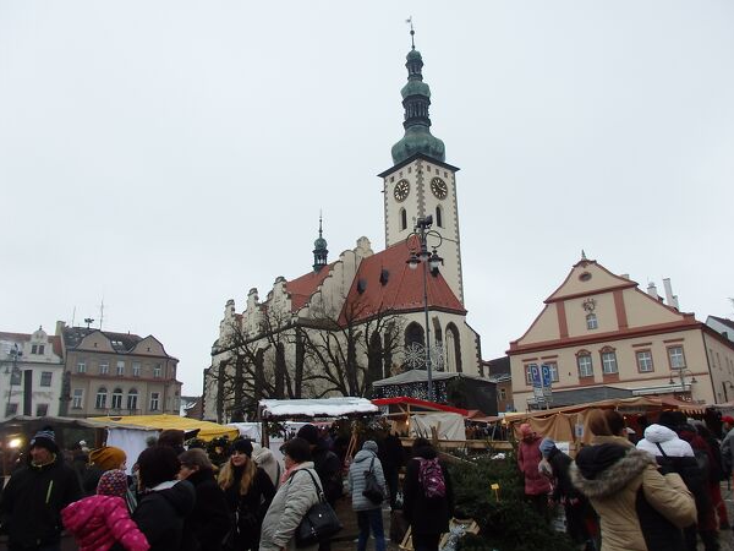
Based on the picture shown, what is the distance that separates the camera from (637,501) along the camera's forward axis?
12.0ft

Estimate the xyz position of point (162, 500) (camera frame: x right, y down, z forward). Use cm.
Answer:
(-120, 131, 348)

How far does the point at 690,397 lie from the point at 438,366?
1444 cm

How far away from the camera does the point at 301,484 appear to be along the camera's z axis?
4843 millimetres

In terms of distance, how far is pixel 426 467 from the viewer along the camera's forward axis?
6028mm

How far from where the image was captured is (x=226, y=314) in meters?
63.3

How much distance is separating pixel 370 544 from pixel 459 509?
191 centimetres

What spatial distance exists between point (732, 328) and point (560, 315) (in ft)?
101

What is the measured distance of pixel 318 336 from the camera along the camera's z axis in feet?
153

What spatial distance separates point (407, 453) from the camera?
46.1ft

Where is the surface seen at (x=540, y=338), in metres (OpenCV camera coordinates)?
(11.39, 4.14, 38.95)

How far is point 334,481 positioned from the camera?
23.6 ft

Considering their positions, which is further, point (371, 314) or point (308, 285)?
point (308, 285)

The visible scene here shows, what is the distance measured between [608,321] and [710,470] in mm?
29963

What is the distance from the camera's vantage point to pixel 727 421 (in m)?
17.3

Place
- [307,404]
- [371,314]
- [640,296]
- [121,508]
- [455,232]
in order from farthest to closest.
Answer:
[455,232], [371,314], [640,296], [307,404], [121,508]

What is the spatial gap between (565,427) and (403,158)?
4324 cm

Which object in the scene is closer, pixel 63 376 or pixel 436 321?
pixel 436 321

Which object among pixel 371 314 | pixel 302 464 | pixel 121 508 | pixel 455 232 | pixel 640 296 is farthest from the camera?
pixel 455 232

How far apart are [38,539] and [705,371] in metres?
34.3

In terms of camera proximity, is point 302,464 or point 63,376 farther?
point 63,376

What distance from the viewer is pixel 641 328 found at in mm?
34583

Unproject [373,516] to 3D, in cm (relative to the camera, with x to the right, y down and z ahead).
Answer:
(8, 294, 726)
